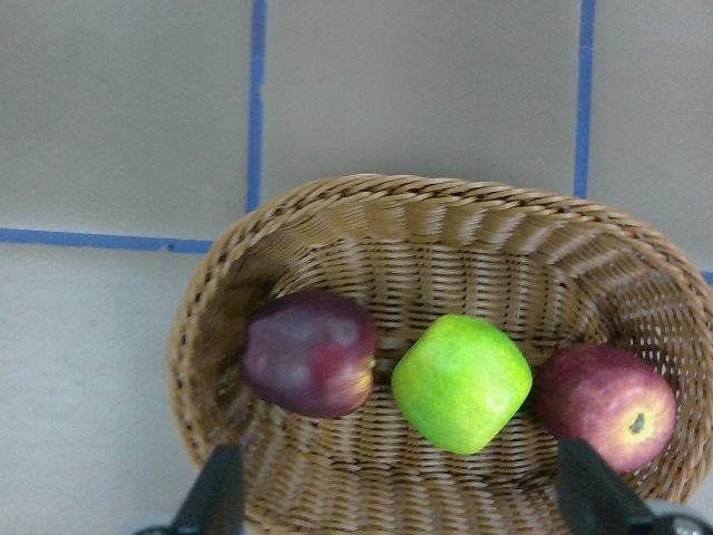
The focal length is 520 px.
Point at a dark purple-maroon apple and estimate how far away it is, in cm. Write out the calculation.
Pixel: (310, 340)
Edges: (245, 347), (375, 359)
Apparent size = √((375 - 245)² + (359 - 347)²) = 131 px
Actual size ≈ 7.7 cm
Depth = focal length × actual size / apparent size = 520 × 7.7 / 131 = 30.6 cm
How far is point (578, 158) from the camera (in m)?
0.377
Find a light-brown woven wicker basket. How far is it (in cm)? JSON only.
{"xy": [560, 270], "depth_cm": 36.6}
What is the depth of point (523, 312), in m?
0.366
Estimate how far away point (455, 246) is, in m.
0.360
